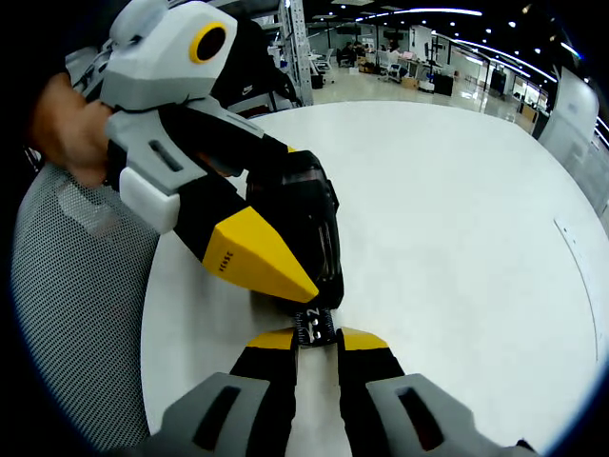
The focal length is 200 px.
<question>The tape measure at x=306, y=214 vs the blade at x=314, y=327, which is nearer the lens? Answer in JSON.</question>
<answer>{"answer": "tape measure"}</answer>
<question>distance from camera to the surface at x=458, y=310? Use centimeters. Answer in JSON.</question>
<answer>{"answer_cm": 11.9}</answer>
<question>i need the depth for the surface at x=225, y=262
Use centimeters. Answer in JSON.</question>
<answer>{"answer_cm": 7.8}</answer>
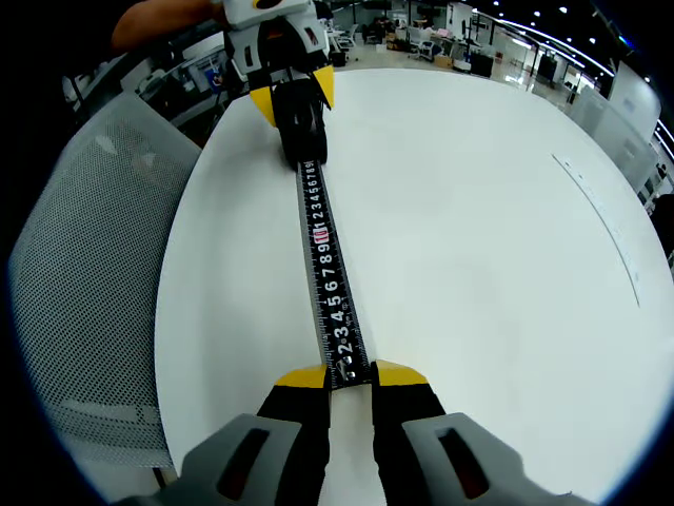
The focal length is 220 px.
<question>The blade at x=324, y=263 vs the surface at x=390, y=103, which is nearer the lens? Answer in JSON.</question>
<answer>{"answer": "blade at x=324, y=263"}</answer>
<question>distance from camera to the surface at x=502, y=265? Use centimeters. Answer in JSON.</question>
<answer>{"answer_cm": 15.1}</answer>
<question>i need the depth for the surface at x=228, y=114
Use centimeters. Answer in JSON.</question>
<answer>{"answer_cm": 35.5}</answer>
